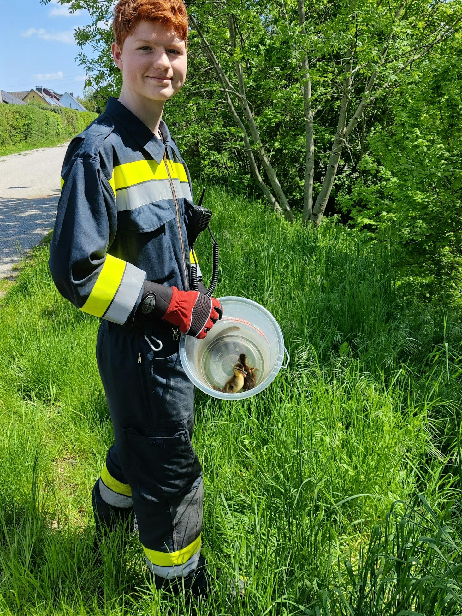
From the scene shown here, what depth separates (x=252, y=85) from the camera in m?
7.83

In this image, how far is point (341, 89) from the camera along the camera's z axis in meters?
6.40

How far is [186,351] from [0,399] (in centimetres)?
185

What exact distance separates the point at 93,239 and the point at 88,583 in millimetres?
1350

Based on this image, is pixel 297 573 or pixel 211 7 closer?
pixel 297 573

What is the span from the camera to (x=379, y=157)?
19.3 feet

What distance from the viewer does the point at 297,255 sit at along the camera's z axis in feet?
13.7

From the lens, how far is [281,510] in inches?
72.2

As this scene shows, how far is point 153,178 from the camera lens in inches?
63.7

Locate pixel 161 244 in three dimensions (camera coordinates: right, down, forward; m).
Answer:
(-0.24, -0.22, 1.63)

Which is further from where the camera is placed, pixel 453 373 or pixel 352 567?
pixel 453 373

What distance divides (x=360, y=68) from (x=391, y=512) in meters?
6.21

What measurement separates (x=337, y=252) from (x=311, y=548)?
302cm

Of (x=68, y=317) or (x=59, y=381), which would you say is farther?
(x=68, y=317)

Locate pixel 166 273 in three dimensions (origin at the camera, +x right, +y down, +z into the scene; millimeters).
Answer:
(-226, -120, 1671)

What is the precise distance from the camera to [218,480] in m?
2.18

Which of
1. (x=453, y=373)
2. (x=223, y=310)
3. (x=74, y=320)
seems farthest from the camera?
(x=74, y=320)

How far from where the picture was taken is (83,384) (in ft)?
9.84

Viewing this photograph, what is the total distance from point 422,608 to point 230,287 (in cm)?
266

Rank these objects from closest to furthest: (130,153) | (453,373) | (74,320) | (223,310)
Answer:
(130,153)
(223,310)
(453,373)
(74,320)

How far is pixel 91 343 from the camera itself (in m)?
3.38

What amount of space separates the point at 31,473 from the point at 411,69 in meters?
5.62

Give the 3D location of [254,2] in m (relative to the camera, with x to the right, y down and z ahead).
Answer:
(0.31, -4.04, 6.27)
